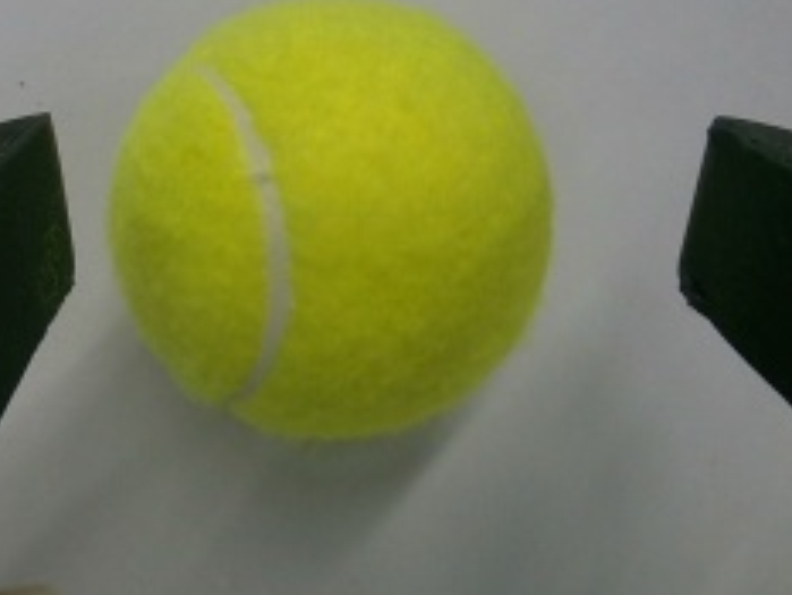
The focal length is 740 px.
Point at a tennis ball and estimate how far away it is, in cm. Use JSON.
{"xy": [331, 188], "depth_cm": 8.4}
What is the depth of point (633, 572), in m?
0.133
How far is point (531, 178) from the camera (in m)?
0.099
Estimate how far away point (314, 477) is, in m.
0.131
